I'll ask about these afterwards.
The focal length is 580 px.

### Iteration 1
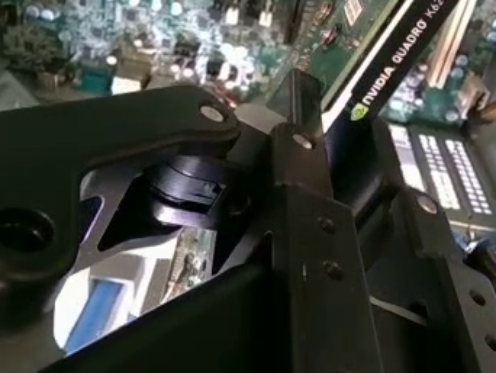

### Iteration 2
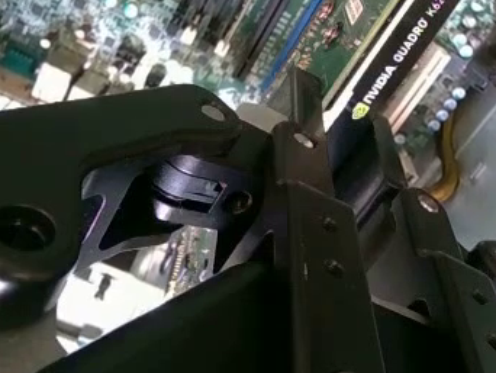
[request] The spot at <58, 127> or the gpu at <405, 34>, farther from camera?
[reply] gpu at <405, 34>
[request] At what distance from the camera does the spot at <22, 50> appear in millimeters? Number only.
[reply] 364
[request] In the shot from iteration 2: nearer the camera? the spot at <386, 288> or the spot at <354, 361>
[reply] spot at <354, 361>
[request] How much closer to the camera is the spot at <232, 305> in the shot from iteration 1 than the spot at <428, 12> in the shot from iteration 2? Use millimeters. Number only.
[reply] 43
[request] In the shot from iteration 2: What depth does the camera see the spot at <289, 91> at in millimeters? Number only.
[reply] 138
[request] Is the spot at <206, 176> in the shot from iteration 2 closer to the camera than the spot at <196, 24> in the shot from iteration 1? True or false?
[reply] True
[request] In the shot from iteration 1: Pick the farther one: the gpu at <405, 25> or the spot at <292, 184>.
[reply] gpu at <405, 25>
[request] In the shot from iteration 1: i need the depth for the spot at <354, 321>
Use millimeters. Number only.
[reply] 76
